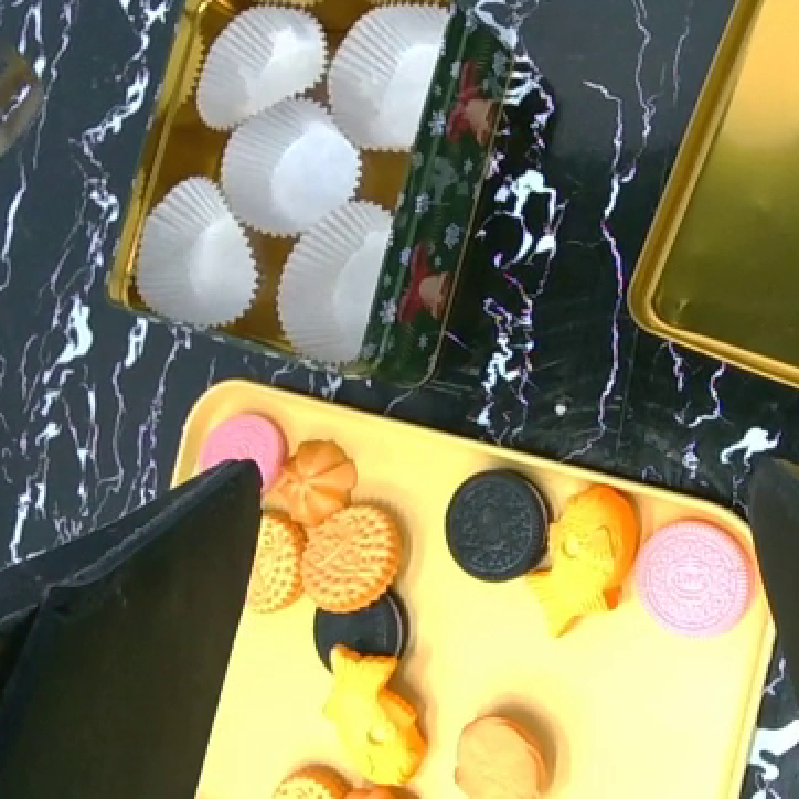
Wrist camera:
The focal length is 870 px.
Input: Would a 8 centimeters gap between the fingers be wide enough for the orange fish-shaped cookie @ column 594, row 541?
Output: Yes.
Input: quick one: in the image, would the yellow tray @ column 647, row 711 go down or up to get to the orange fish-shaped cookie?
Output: Up.
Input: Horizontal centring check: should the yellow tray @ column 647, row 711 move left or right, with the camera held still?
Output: Left.
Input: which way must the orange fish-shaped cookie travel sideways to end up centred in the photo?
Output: Left.
